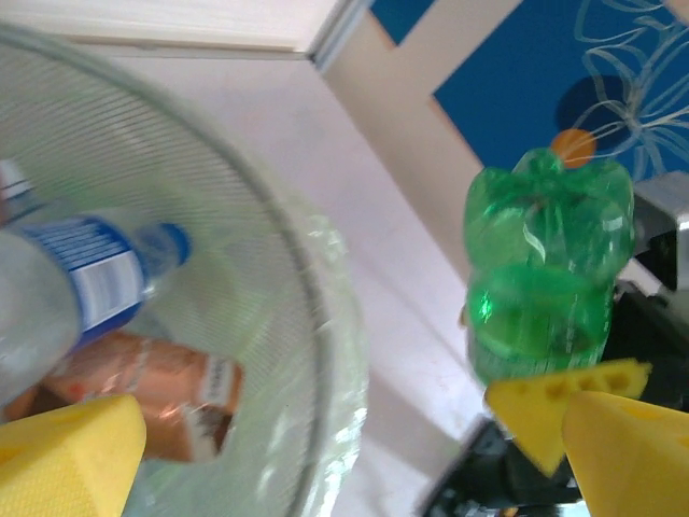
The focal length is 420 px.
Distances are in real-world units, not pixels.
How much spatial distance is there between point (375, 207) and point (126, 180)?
52.5 centimetres

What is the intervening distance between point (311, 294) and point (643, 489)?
0.505ft

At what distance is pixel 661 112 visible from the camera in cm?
57.2

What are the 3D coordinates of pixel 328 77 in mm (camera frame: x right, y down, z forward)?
(-35, -388, 905)

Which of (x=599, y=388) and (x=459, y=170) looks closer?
(x=599, y=388)

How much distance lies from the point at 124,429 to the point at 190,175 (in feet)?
0.549

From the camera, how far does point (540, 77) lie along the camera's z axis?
0.652 m

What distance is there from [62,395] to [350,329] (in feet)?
0.432

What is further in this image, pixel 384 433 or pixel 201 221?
pixel 384 433

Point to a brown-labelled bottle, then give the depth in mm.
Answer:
(151, 388), 198 mm

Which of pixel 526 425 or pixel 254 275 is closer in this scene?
pixel 526 425

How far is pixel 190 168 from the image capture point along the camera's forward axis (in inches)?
8.93

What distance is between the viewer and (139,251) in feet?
0.638

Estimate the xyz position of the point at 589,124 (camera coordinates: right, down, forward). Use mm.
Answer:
(367, -200, 629)

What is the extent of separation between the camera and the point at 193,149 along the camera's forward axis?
22.1 cm

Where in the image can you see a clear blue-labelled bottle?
(86, 280)

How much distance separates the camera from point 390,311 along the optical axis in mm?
635

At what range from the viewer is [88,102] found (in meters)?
0.207

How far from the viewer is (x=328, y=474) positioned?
16.7cm
